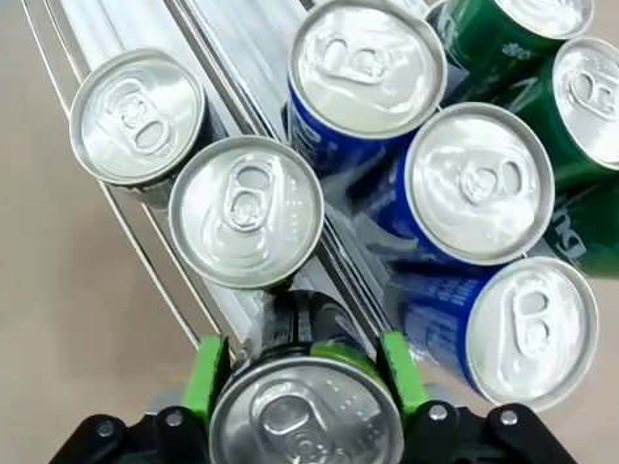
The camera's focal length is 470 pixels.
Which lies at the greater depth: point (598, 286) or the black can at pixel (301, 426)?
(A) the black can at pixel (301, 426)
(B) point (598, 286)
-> B
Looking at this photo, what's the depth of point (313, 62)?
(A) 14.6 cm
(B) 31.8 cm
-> A
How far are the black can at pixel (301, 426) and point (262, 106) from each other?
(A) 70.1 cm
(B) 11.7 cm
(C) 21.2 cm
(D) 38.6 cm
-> C
